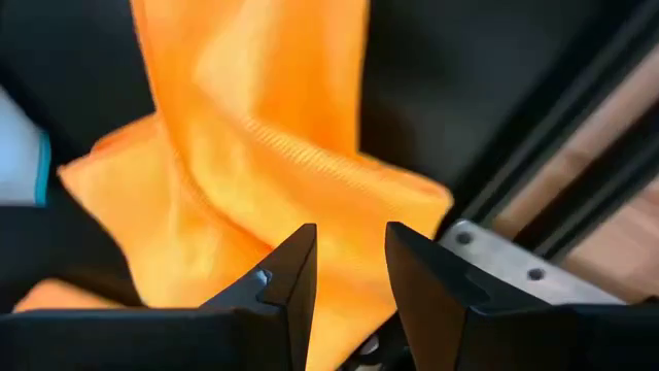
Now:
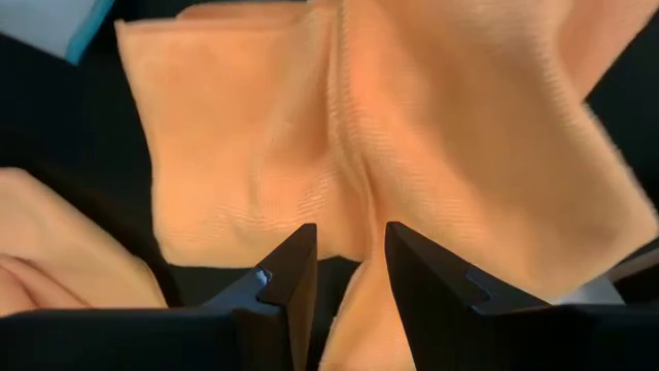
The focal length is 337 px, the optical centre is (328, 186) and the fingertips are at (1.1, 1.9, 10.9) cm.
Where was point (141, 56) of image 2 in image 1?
[80, 186]
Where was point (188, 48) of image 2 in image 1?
[104, 171]
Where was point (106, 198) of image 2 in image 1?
[110, 282]
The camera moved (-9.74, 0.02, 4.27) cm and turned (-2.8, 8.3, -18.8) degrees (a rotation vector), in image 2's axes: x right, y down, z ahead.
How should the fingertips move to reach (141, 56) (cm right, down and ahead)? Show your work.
Match in image 1: (80, 186)
Lens distortion: small
Without the rotation = (80, 186) rotated by (2.8, -8.3, 18.8) degrees = (12, 69)
Shift in x = 12 − 141 = -129 px
Pixels from centre = 12 − 328 = -316 px
Depth = (focal length × move right − pixels from centre × move ahead) ÷ shift = (337 × (-9.74) − (-316) × 4.27) ÷ (-129) = (-3282.38 − (-1349.32)) ÷ (-129) = -1933.06 ÷ (-129) = 15.0 cm
Right of the camera = (x − centre x) × depth ÷ focal length = (141 − 328) × 15.0 ÷ 337 = -8.3 cm
Down from the camera = (y − centre y) × depth ÷ focal length = (56 − 186) × 15.0 ÷ 337 = -5.8 cm
Offset = (right, down, depth) − fingertips = (-8.3, -5.8, 15.0) − (1.1, 1.9, 10.9) = (-9.4, -7.7, 4.1) cm
Between the fingers? no
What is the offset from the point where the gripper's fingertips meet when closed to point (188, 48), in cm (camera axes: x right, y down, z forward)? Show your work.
Match in image 1: (104, 171)
Lens distortion: small
Without the rotation = (104, 171) rotated by (2.8, -8.3, 18.8) degrees = (46, 63)
Shift in x = 46 − 188 = -142 px
Pixels from centre = 46 − 328 = -282 px
Depth = (focal length × move right − pixels from centre × move ahead) ÷ shift = (337 × (-9.74) − (-282) × 4.27) ÷ (-142) = (-3282.38 − (-1204.14)) ÷ (-142) = -2078.24 ÷ (-142) = 14.6 cm
Right of the camera = (x − centre x) × depth ÷ focal length = (188 − 328) × 14.6 ÷ 337 = -6.1 cm
Down from the camera = (y − centre y) × depth ÷ focal length = (48 − 186) × 14.6 ÷ 337 = -6.0 cm
Offset = (right, down, depth) − fingertips = (-6.1, -6.0, 14.6) − (1.1, 1.9, 10.9) = (-7.2, -7.9, 3.7) cm
Between the fingers? no
